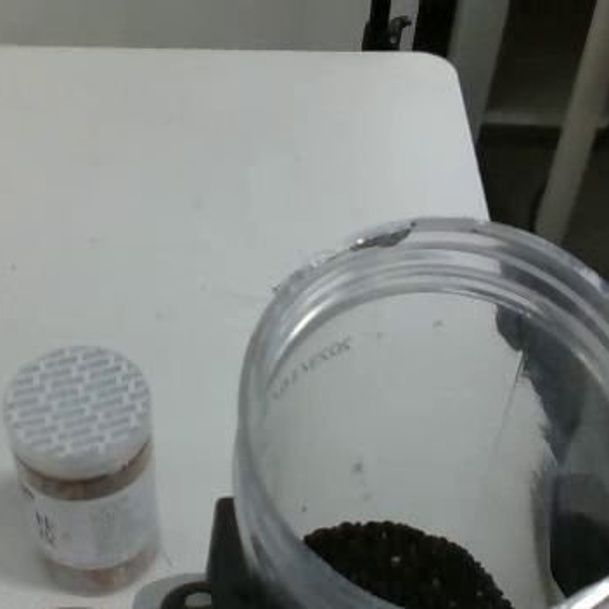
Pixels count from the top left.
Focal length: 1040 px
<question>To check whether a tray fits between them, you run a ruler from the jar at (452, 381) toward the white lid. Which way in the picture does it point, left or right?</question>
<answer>left</answer>
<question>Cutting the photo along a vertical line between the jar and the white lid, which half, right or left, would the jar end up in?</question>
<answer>right</answer>
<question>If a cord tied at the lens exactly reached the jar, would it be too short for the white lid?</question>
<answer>yes</answer>
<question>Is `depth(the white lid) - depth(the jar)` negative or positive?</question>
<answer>positive</answer>
